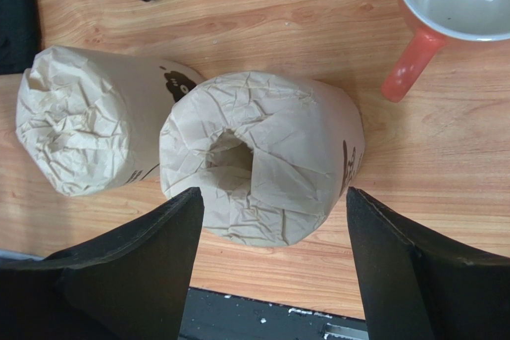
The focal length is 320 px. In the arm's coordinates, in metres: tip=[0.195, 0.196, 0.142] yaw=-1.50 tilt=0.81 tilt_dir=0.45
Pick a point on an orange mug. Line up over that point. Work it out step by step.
Orange mug: pixel (475, 17)
Going straight down, the gripper lands at: (283, 190)
Error right in the image ≈ 0.097 m
Error up in the image ≈ 0.101 m
Image right, in the arm's axes = (cos(yaw), sin(yaw)) = (cos(-1.50), sin(-1.50)) = (0.071, -0.997)
Image up, in the arm's axes = (-sin(yaw), cos(yaw)) = (0.997, 0.071)
Move = error right × image right + error up × image up = 0.097 × (0.071, -0.997) + 0.101 × (0.997, 0.071) = (0.108, -0.090) m
New position = tip + move = (0.195, 0.196) + (0.108, -0.090) = (0.303, 0.106) m
Length of the move = √(0.108² + (-0.090)²) = 0.141 m
Lined up before moving (within 0.02 m)? 0.141 ≥ 0.02, so no
